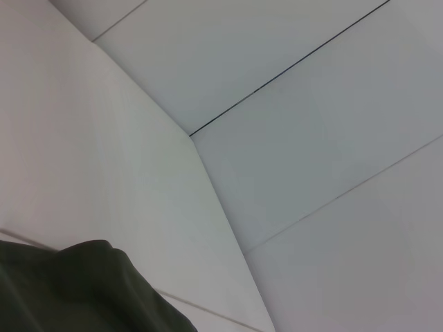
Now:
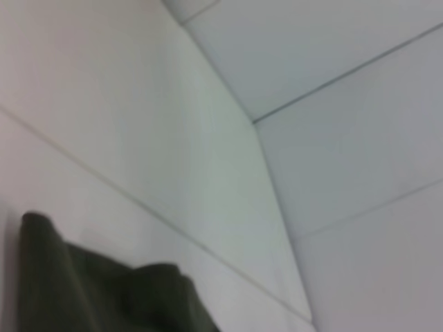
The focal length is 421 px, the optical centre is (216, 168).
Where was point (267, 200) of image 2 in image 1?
[213, 214]
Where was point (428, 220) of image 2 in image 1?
[377, 210]
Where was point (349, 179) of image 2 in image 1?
[294, 180]
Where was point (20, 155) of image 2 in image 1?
out of view
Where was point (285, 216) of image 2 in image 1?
[235, 228]
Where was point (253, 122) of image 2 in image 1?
[190, 135]
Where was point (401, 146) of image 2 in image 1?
[339, 139]
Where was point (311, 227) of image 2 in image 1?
[263, 236]
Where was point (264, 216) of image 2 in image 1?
[210, 232]
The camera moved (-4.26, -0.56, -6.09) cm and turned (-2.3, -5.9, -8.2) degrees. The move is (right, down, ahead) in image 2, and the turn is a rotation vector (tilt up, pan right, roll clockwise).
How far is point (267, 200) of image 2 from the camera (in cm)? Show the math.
In image 1: (213, 214)
Lens distortion: small
With the camera's turn undone = (213, 214) rotated by (2.3, 5.9, 8.2) degrees = (251, 199)
Parallax in x = 251 − 267 = -16 px
Pixels from centre = 251 − 216 = 35 px
Depth = (focal length × move right − pixels from centre × move ahead) ÷ parallax = (421 × (-4.26) − 35 × (-6.09)) ÷ (-16) = (-1793.46 − (-213.15)) ÷ (-16) = -1580.31 ÷ (-16) = 98.8 cm
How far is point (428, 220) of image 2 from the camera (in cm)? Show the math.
In image 1: (377, 210)
Lens distortion: small
With the camera's turn undone = (377, 210) rotated by (2.3, 5.9, 8.2) degrees = (421, 221)
Parallax in x = 421 − 428 = -7 px, too small to triangulate
Depth by eye ≈ 89.1 cm
